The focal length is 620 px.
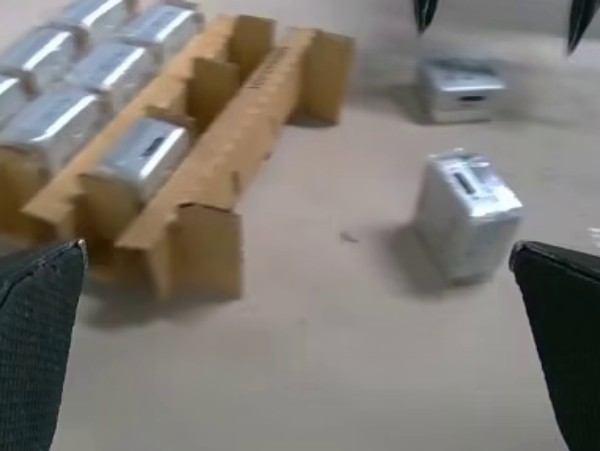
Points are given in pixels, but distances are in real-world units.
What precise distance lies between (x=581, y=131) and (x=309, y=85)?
5.85 inches

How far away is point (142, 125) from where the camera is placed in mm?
260

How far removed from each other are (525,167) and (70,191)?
221 millimetres

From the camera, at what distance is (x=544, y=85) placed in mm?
376

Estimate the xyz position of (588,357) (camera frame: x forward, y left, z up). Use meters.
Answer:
(0.083, -0.037, -0.017)

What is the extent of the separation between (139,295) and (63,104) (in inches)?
3.62

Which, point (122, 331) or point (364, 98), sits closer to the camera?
point (122, 331)

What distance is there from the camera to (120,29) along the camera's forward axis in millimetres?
311

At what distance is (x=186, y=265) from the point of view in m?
0.249

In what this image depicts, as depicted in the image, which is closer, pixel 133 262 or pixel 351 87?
pixel 133 262

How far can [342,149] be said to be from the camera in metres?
0.327

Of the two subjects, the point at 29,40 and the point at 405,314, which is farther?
the point at 29,40

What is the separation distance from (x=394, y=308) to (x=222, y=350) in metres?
0.071

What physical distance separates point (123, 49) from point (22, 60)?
0.167ft

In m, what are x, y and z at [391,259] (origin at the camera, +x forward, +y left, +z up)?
(0.273, -0.039, -0.015)

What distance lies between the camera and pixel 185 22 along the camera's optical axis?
32.8 centimetres

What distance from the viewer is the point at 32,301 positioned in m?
0.076

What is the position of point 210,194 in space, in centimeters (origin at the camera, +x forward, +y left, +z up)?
(25.9, 3.8, 1.3)

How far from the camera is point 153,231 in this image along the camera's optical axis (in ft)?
0.754

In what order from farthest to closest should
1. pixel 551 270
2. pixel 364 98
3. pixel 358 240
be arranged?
pixel 364 98, pixel 358 240, pixel 551 270

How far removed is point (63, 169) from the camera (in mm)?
256

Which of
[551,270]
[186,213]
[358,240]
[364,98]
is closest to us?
[551,270]

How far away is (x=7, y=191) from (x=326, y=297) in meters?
0.146
